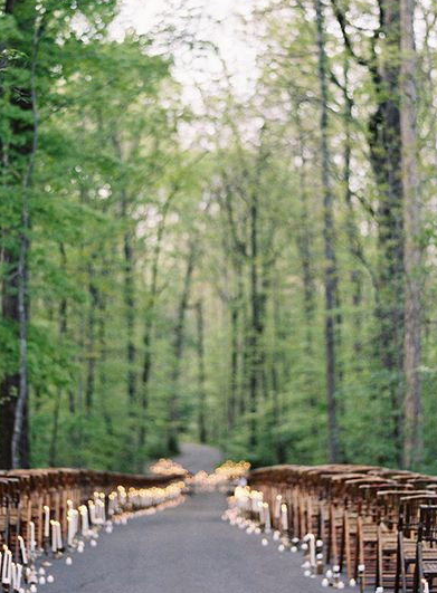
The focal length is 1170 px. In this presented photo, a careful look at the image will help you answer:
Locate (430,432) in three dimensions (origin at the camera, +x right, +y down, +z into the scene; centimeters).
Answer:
(488, 313, 2716)

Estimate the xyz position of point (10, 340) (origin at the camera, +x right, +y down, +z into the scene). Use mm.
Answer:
(-3702, 776, 20775)

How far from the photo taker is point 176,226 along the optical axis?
155 feet

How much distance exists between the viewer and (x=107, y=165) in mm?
22140

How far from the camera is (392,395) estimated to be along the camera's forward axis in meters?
25.4

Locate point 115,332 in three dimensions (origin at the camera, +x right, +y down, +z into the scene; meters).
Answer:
(-3.37, 1.17, 38.25)

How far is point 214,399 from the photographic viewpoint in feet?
236

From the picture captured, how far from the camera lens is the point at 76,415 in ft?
111

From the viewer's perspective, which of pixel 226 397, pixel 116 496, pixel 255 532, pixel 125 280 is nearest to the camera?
pixel 255 532

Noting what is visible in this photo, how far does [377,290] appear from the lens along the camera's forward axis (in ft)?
94.1

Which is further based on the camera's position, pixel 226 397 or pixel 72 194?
pixel 226 397

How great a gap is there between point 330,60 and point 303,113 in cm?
1062

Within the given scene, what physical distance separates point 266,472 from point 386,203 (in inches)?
268

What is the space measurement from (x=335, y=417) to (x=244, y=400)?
981 inches

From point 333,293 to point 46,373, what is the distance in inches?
533

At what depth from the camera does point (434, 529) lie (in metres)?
10.7

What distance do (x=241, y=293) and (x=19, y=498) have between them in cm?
3816

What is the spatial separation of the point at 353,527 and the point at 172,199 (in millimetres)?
33201

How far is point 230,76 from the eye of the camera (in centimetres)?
4106

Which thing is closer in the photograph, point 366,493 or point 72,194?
point 366,493

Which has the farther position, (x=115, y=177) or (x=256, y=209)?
(x=256, y=209)

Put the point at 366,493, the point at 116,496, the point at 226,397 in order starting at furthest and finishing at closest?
1. the point at 226,397
2. the point at 116,496
3. the point at 366,493

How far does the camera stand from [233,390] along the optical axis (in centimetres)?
5741
